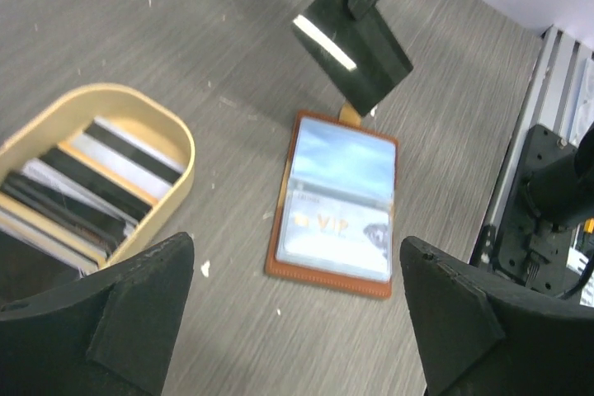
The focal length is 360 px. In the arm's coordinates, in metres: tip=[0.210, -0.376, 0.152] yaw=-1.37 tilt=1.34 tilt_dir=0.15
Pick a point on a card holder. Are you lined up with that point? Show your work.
Card holder: pixel (375, 289)
Spot straight below the gripper: (255, 301)
Gap right in the picture ≈ 0.093 m
Gap up in the picture ≈ 0.013 m
Picture right, in the arm's axes = (cos(yaw), sin(yaw)) = (cos(-1.37), sin(-1.37)) = (0.199, -0.980)
Picture up, in the arm's axes = (-sin(yaw), cos(yaw)) = (0.980, 0.199)
Move = gap right × picture right + gap up × picture up = 0.093 × (0.199, -0.980) + 0.013 × (0.980, 0.199) = (0.031, -0.089) m
Goal = tip + move = (0.210, -0.376) + (0.031, -0.089) = (0.241, -0.465) m
Length of the move = √(0.031² + (-0.089)²) = 0.094 m
Lined up (within 0.02 m)? 0.094 ≥ 0.02, so no
